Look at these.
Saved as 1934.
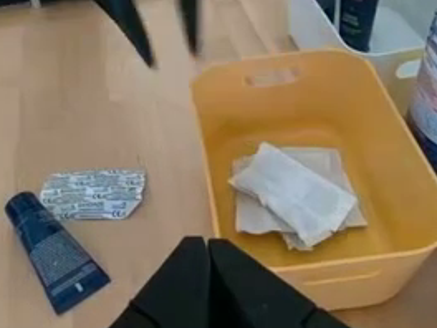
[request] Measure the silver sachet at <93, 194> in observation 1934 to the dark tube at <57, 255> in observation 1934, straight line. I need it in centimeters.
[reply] 7.4
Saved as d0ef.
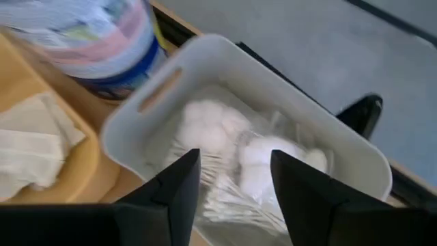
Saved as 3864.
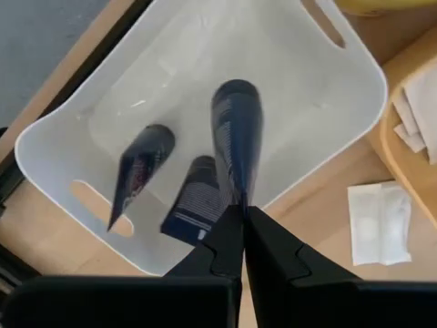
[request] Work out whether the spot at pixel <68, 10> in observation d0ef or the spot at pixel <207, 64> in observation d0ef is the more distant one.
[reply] spot at pixel <207, 64> in observation d0ef
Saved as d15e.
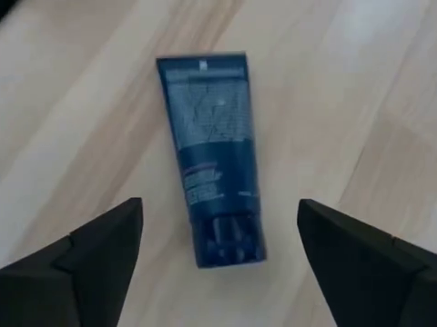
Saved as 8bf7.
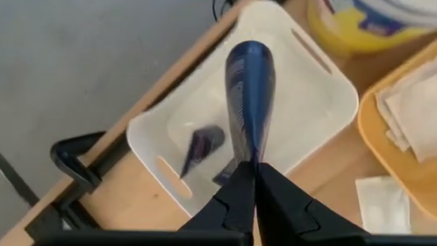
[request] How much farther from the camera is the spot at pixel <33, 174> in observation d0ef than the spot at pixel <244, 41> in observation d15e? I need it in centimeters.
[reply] 6.6
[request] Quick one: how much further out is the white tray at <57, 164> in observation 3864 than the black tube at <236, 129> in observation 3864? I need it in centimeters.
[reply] 8.3
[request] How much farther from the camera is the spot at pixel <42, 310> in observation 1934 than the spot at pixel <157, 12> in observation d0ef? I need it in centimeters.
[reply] 9.0
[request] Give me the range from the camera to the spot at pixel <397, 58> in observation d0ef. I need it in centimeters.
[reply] 121.0
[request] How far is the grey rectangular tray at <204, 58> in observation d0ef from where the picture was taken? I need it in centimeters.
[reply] 21.8
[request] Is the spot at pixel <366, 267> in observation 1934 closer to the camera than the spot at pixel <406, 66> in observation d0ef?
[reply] yes
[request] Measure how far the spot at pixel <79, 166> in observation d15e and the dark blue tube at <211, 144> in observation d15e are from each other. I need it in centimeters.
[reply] 6.1
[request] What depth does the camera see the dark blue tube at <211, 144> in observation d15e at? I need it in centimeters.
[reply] 12.8
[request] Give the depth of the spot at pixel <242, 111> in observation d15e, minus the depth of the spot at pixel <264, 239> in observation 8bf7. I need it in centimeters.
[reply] 4.9
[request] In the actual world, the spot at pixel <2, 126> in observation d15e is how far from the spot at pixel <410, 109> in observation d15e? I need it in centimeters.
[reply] 21.0
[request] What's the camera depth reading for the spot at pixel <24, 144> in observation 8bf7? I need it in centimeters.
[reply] 141.5
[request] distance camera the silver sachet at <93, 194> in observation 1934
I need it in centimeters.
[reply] 45.3
